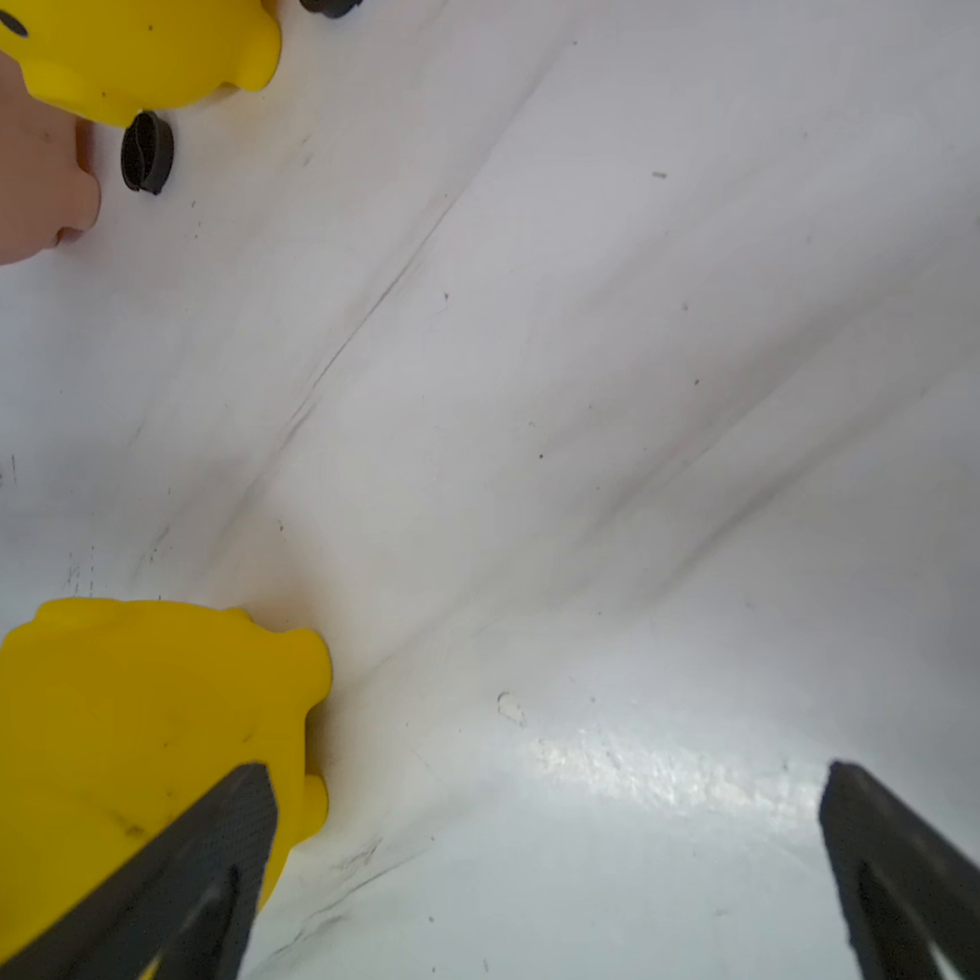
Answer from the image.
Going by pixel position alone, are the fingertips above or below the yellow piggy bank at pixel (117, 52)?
Below
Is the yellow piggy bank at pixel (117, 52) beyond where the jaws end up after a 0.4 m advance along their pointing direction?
Nope
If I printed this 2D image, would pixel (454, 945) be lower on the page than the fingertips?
Yep
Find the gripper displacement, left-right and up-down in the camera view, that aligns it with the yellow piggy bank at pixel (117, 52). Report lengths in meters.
Left by 0.139 m, then up by 0.121 m
